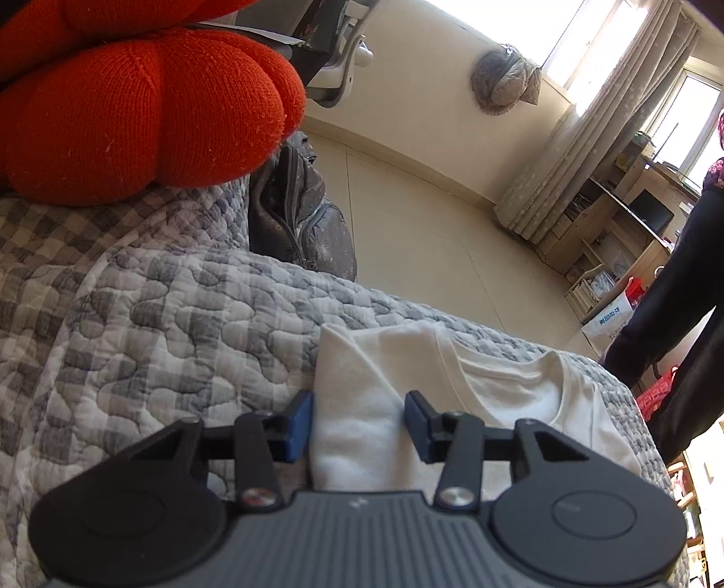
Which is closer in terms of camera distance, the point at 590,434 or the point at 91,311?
the point at 91,311

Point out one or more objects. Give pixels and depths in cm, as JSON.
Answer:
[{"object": "orange knitted cushion", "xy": [136, 113], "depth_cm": 14.7}]

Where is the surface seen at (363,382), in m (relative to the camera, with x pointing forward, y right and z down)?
(0.163, 0.004, 0.032)

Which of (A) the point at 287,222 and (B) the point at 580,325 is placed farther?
(B) the point at 580,325

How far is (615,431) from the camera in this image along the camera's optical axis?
23.7 cm

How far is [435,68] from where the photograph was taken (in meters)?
1.521

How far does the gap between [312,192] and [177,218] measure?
0.341 meters

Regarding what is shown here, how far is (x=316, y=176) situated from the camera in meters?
0.536

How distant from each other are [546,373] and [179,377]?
27.5 centimetres

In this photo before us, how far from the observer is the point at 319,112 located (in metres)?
1.712

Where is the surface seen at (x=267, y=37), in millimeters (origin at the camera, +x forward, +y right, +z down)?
(355, -130, -412)

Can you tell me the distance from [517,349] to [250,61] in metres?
0.350

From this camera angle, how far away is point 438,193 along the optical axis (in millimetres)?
1950

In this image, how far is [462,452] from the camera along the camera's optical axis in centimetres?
7.6

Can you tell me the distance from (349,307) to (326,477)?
0.406 ft

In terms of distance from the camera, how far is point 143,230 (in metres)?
0.200

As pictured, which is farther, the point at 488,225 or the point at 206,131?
the point at 488,225

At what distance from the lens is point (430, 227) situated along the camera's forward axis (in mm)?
1515
